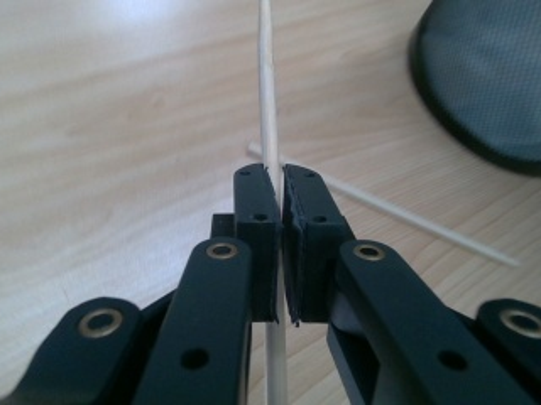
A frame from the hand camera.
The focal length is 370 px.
Prompt: What's the depth to the spot at (109, 307)?
Response: about 0.061 m

Prompt: Tell me the distance between the spot at (22, 348) and the spot at (409, 120).
Response: about 0.298 m

Prompt: Next: the spot at (413, 264) or the spot at (409, 120), which is closer to the camera?
Response: the spot at (413, 264)

Prompt: Depth to the spot at (22, 348), please.
Response: about 0.178 m

Prompt: Please report the distance between the lens and the spot at (325, 37).
Response: about 0.313 m

Prompt: How far off is the spot at (117, 363) from whoever took this picture?
Response: about 0.051 m

Prompt: Between the spot at (117, 363) and the spot at (413, 264), how far is it?
Response: about 0.226 m

Prompt: For this image, determine the depth of the spot at (279, 76).
Response: about 0.286 m

